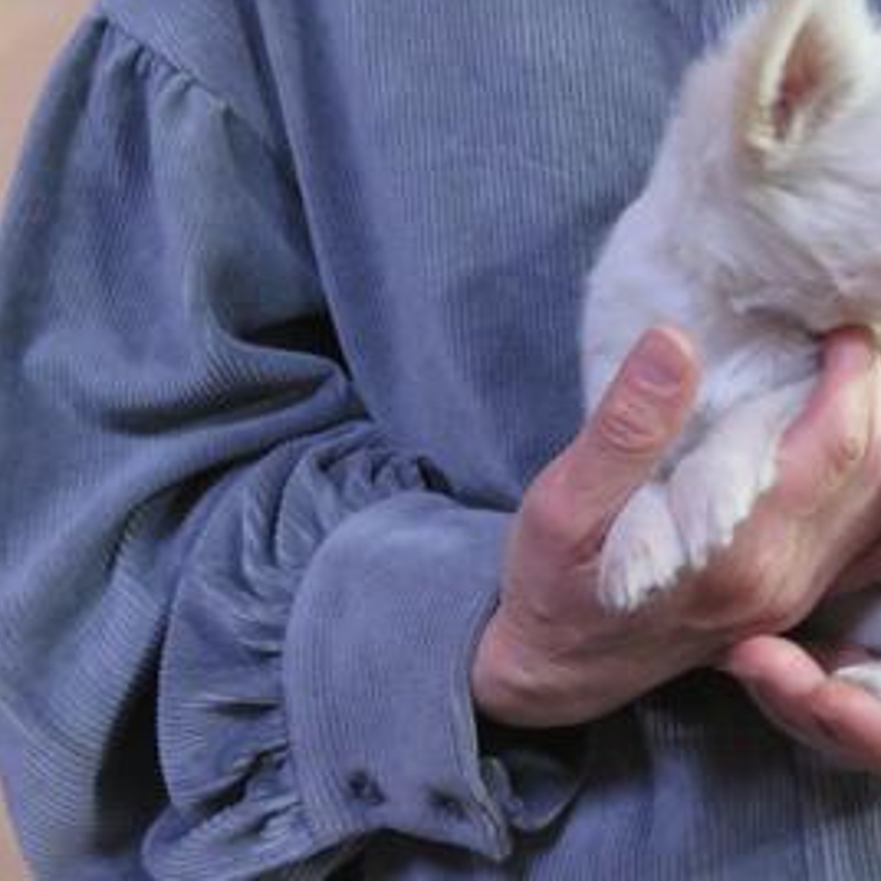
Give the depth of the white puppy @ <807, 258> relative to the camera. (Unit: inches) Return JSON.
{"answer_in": 32.2}
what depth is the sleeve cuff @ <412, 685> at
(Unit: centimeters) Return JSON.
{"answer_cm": 87.9}
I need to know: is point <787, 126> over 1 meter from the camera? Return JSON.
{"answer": false}
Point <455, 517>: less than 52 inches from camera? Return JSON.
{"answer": true}
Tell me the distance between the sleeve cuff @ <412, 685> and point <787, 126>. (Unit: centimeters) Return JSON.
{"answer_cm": 23.7}
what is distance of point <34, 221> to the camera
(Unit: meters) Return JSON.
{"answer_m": 0.967}
